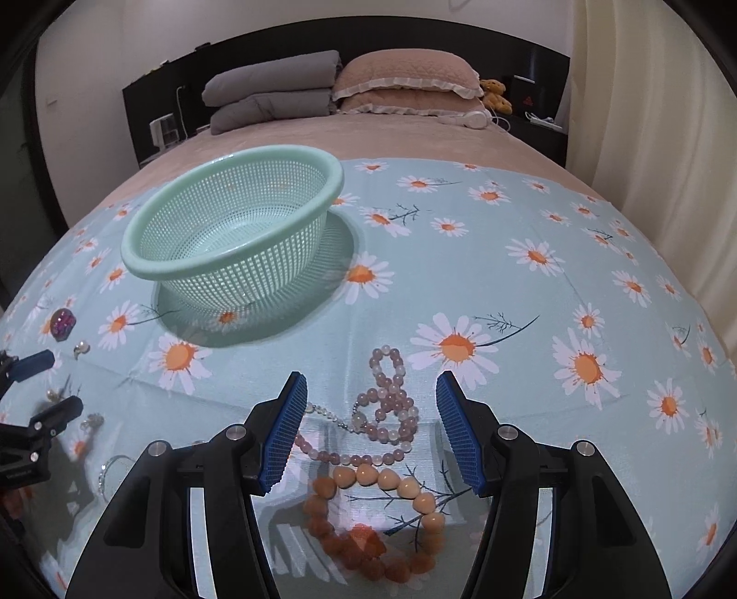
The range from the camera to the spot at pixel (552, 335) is 7.2 in.
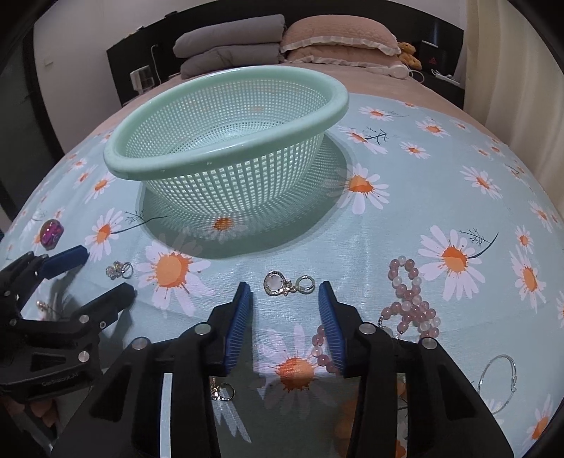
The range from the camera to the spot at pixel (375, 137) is 9.3 in.
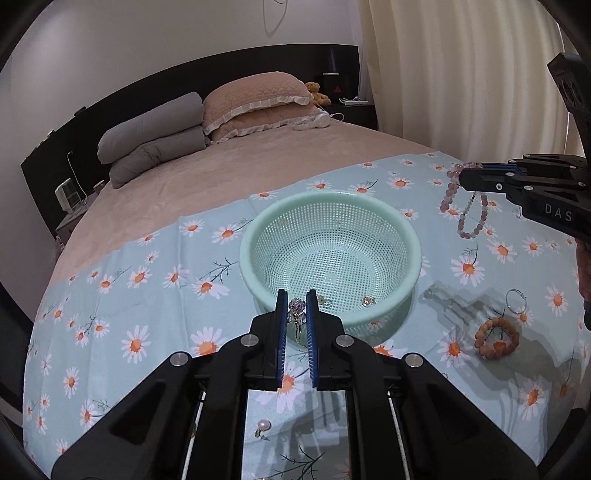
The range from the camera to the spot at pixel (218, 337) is 9.8 in.
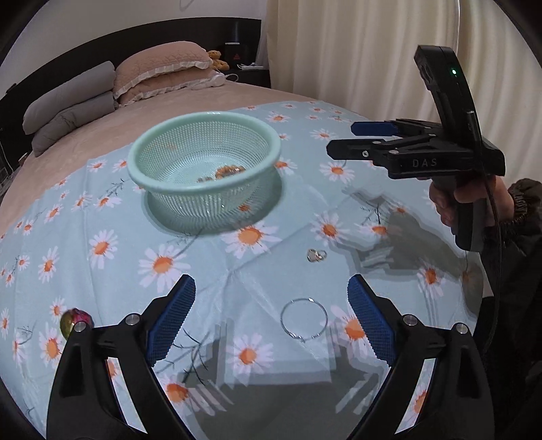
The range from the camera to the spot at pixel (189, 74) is 39.6 in.
